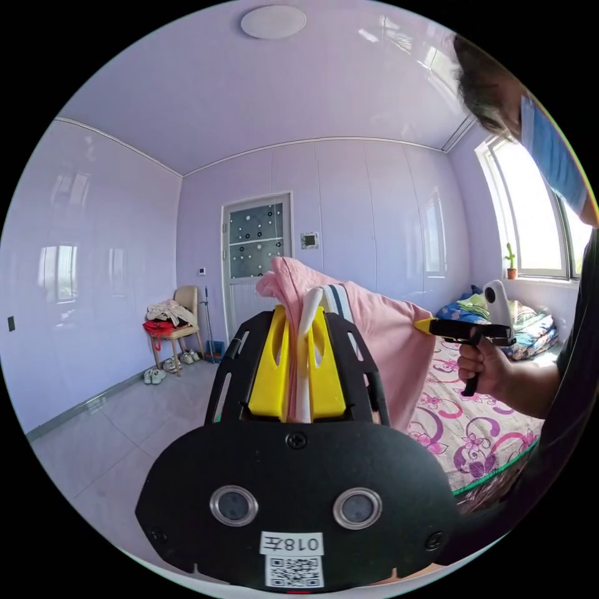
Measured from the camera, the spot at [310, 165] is 1.97 meters away.
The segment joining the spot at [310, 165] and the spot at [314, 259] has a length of 1.37 meters.
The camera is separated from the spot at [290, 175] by 2.05 meters.
